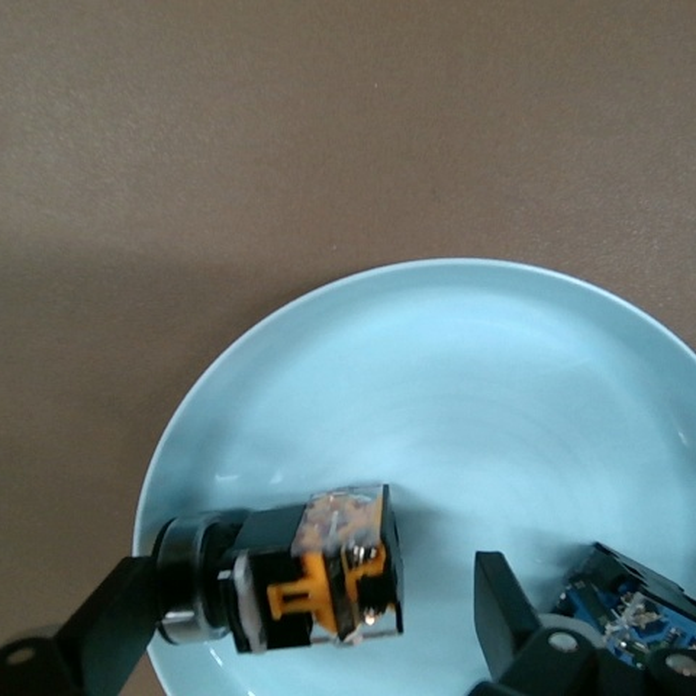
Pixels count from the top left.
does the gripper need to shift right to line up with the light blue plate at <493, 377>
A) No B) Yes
B

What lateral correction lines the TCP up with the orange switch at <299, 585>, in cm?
0.3 cm to the left.

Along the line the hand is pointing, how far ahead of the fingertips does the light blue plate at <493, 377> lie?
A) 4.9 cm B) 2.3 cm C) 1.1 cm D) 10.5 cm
C

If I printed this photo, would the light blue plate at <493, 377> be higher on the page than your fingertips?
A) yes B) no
A

